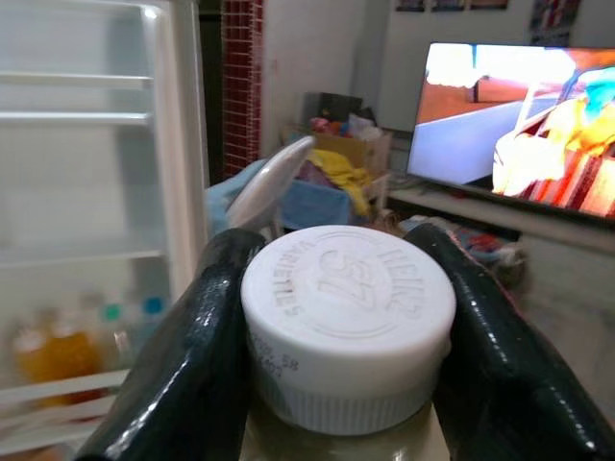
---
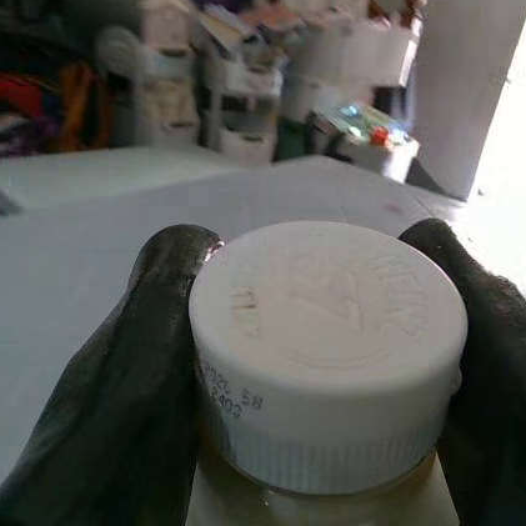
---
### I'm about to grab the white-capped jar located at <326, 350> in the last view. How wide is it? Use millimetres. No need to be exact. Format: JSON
{"answer_mm": 31}

